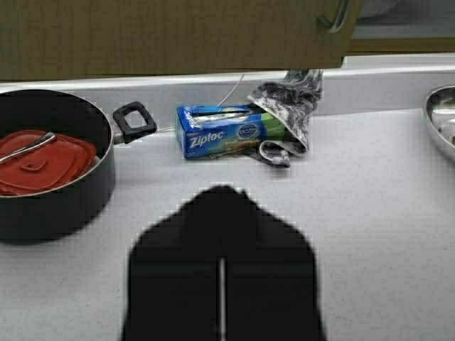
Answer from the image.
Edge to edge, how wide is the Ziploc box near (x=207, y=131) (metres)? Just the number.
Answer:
0.078
